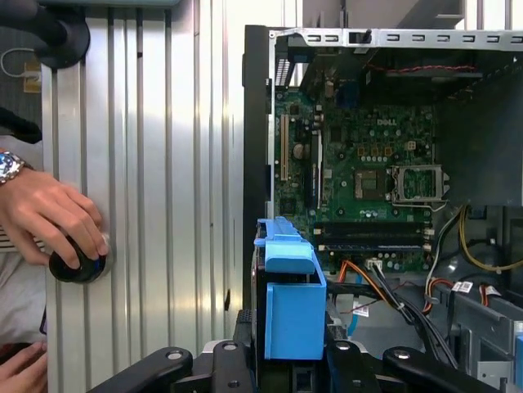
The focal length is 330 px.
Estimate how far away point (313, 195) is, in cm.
36.7
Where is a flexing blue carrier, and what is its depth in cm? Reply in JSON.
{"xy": [295, 322], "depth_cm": 11.2}
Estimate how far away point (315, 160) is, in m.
0.366
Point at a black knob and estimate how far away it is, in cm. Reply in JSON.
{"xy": [90, 270], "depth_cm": 41.6}
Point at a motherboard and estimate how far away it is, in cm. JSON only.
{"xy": [355, 173], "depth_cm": 43.4}
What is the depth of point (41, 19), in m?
0.393
